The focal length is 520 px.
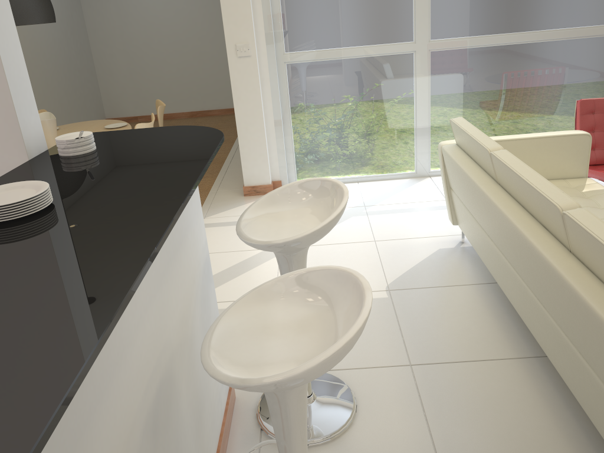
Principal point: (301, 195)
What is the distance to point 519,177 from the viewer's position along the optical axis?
225 cm

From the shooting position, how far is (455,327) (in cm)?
278

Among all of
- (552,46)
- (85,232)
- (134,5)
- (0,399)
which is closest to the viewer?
(0,399)

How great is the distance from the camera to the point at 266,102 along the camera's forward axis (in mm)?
4781

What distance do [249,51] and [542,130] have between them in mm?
2825

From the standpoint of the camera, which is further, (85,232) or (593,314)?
(593,314)

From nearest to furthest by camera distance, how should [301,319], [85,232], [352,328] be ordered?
[352,328], [85,232], [301,319]

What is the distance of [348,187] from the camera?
16.3 feet

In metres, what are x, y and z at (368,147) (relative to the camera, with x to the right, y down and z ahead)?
(0.63, -0.46, 4.99)

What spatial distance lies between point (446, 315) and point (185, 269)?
169cm

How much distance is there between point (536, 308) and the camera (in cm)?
222

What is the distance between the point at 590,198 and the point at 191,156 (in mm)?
2520

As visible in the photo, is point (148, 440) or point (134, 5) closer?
point (148, 440)

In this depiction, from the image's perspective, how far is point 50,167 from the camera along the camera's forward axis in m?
1.87

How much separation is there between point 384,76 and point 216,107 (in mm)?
4741

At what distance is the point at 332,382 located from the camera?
2.41m

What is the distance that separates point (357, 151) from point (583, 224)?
3330 millimetres

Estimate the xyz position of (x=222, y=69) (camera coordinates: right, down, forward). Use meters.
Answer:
(-1.32, -2.10, 8.71)

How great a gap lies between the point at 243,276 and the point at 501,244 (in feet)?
5.57

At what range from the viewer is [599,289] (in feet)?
5.52

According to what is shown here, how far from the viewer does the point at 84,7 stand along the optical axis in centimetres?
838

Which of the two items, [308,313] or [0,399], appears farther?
[308,313]

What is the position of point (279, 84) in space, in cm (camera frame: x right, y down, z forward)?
(-20, -102, 477)
